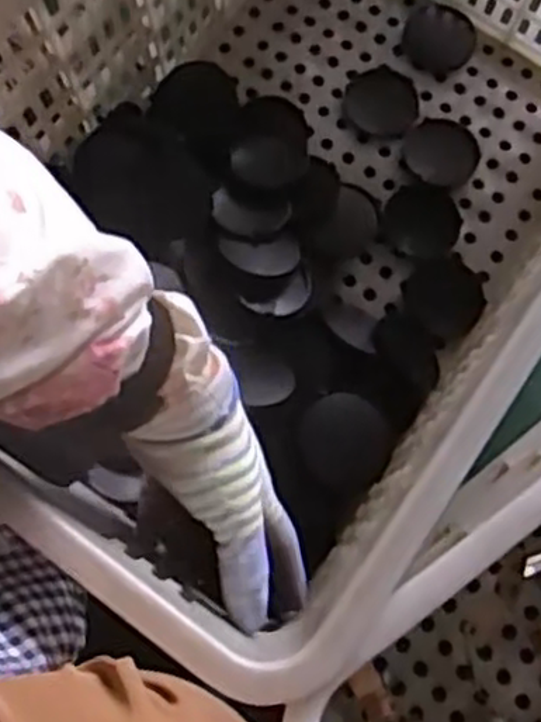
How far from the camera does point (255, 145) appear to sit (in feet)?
2.29

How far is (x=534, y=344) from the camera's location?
0.44m

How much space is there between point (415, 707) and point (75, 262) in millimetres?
437

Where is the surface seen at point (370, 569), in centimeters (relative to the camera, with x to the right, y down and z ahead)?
(4.4, 8.9, 41.6)

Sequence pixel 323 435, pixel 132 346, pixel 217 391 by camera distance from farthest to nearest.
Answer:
pixel 323 435 > pixel 217 391 > pixel 132 346

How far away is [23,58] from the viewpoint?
21.41 inches

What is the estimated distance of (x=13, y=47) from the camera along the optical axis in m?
0.53

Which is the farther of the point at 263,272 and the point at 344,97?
the point at 344,97

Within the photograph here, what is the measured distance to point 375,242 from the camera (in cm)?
70.7

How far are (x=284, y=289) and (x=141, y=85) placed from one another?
0.647ft

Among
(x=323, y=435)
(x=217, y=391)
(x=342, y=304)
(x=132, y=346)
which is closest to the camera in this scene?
(x=132, y=346)

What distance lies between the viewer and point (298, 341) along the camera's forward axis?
25.68 inches

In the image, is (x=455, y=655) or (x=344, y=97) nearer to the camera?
(x=455, y=655)

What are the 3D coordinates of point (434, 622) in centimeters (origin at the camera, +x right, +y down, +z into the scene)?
(11.5, 17.9, 66.9)

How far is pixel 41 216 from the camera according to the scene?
0.36 meters

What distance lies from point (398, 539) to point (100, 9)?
0.39m

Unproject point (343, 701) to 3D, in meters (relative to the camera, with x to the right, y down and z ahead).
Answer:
(0.050, 0.226, 0.657)

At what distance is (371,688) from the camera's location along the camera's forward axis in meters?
0.66

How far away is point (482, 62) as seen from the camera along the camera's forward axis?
0.74 m

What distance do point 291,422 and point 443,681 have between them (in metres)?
0.20

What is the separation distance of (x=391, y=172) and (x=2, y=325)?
17.90 inches

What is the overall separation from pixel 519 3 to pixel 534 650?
481mm
